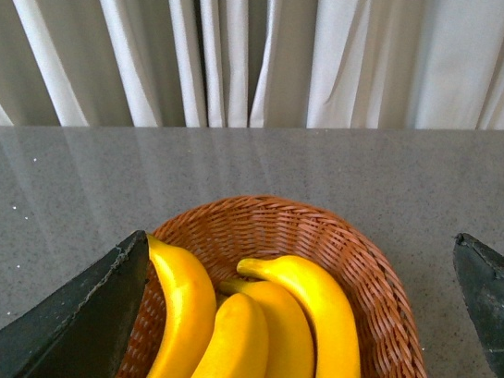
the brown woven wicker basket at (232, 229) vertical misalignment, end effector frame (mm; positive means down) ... 177
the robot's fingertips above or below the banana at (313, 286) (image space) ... above
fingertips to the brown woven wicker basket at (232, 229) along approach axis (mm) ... 210
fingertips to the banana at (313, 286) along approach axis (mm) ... 136
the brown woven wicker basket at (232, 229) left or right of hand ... left
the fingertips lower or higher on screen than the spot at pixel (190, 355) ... higher
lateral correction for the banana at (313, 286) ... right
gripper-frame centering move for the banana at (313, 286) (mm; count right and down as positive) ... [26, 173]
